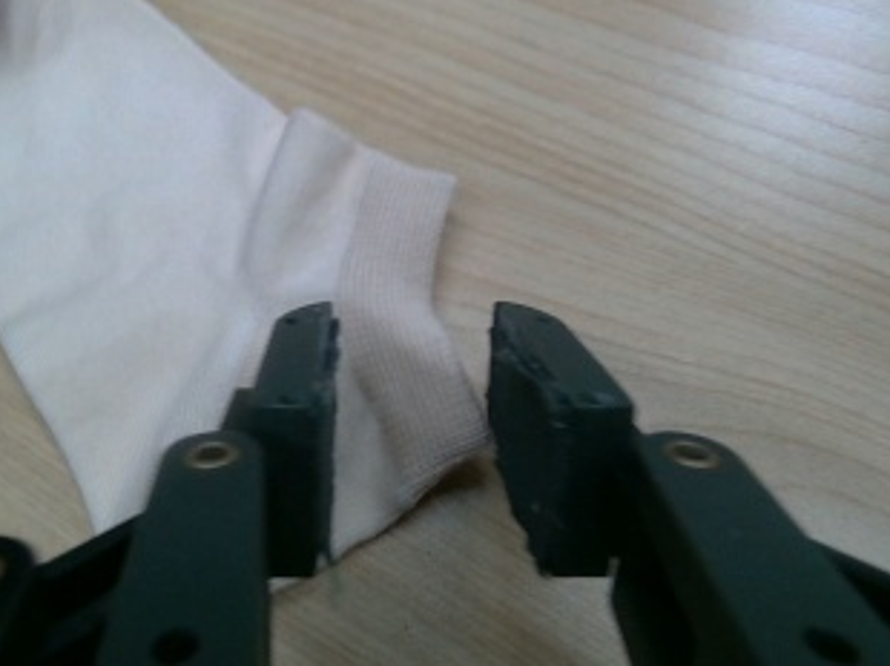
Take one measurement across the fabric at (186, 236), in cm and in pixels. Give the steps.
Real size: about 8.3 cm
Edge pixels: (9, 352), (344, 134)
Apparent size = sqrt((344 - 9)^2 + (352 - 134)^2) = 400 px
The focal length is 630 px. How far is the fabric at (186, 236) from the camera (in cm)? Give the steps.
Distance = focal length * real size / apparent size = 630 * 8.3 / 400 = 13.1 cm
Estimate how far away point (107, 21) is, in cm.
16.8
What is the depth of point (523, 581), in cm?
10.2
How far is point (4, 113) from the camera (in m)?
0.157
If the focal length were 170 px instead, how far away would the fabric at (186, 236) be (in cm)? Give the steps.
Distance = focal length * real size / apparent size = 170 * 8.3 / 400 = 3.5 cm
